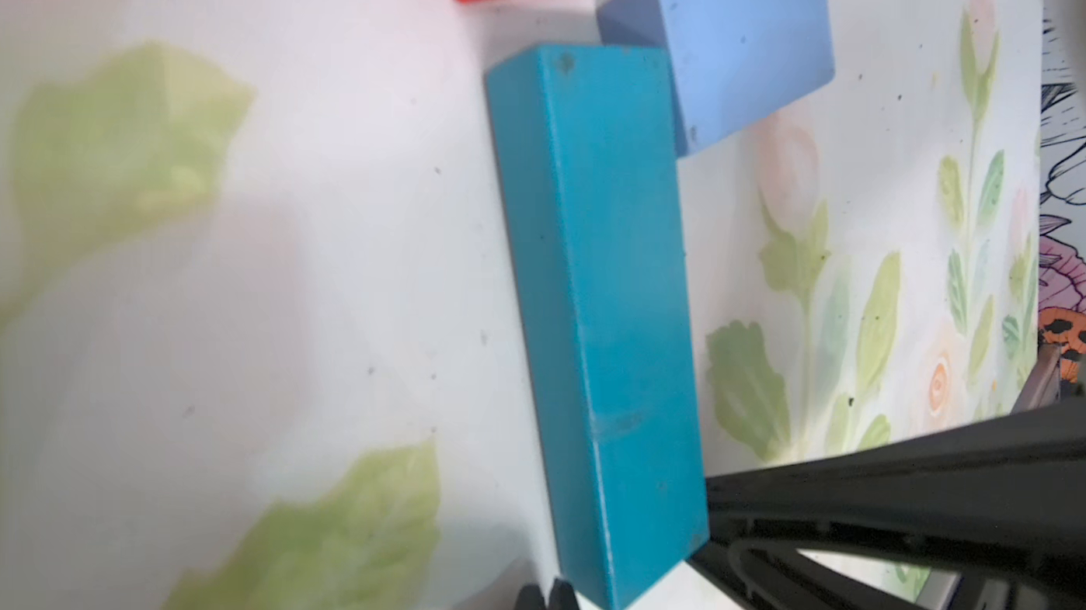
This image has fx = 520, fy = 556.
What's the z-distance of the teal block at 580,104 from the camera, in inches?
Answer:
Roughly 3.1 in
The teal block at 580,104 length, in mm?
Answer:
Roughly 90 mm
